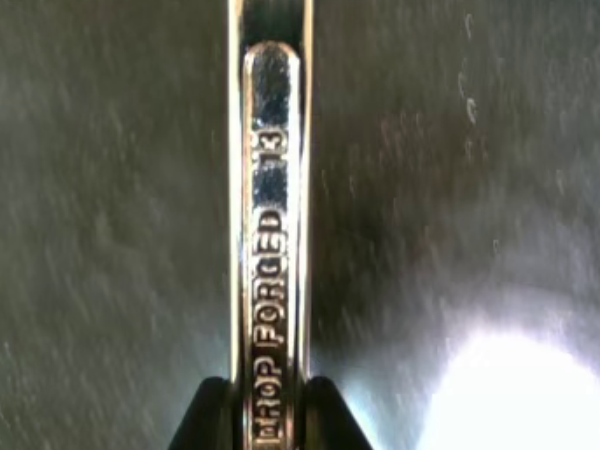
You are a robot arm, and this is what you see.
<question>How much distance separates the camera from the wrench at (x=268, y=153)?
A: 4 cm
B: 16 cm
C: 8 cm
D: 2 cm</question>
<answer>C</answer>
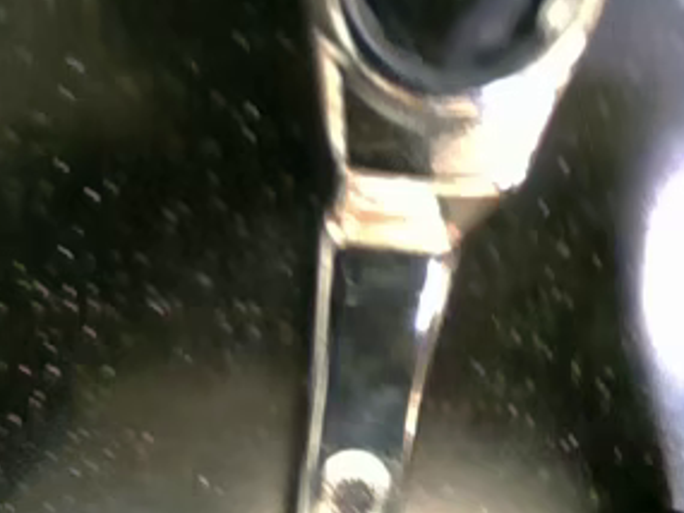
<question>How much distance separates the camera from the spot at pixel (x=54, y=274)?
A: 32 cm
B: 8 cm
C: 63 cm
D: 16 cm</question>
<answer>B</answer>
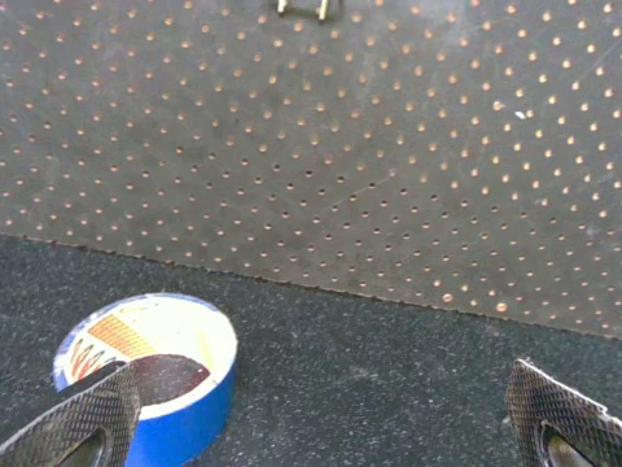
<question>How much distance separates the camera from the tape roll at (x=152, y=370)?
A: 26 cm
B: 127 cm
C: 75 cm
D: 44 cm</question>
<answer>A</answer>
